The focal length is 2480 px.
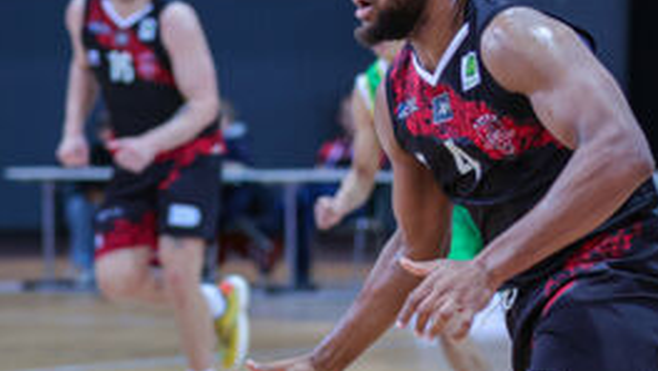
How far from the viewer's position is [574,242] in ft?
15.9

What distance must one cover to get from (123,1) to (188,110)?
59cm

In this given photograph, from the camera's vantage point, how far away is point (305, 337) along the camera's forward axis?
16.5 metres

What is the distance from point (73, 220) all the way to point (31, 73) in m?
10.2

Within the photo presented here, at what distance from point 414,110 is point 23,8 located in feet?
95.5

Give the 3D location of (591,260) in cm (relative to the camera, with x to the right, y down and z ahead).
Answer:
(52, 15, 485)

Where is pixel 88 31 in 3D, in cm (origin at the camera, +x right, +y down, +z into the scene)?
(-106, -68, 1105)

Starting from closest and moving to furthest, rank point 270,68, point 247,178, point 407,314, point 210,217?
point 407,314, point 210,217, point 247,178, point 270,68

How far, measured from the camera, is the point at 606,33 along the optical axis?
107 feet

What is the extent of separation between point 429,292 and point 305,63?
2923 centimetres

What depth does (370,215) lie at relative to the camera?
1103 inches

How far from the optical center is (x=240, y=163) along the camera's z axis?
2405cm

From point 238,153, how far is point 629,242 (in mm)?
18973

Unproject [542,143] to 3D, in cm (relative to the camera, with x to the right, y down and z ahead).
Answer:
(42, -8, 493)

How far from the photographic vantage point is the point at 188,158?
10887 mm

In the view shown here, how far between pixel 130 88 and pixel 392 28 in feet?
20.2

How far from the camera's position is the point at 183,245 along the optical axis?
35.4ft

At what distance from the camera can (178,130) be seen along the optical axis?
35.2ft

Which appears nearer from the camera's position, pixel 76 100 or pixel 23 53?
pixel 76 100

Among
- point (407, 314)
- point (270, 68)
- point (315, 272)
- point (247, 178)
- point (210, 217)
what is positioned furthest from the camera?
point (270, 68)

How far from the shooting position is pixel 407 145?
5.13m

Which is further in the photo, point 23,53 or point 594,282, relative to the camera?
point 23,53

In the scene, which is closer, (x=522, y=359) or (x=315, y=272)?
(x=522, y=359)
